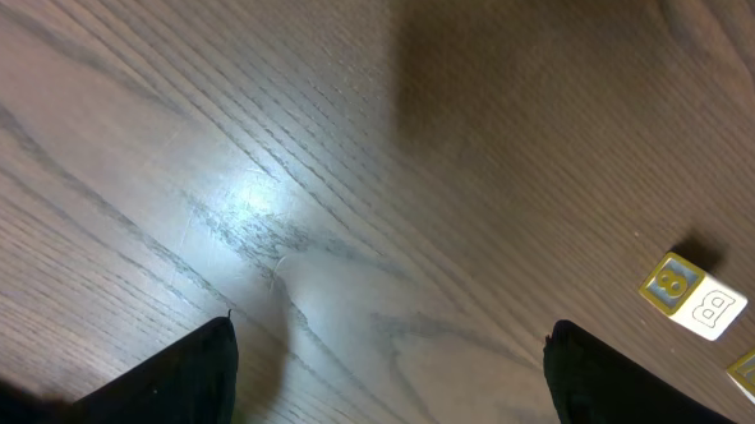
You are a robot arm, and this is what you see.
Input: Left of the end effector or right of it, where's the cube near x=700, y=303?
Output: right
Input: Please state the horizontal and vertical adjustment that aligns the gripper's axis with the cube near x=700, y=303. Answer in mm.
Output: right 158, down 70
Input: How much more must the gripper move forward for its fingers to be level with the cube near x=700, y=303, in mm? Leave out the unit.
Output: 94
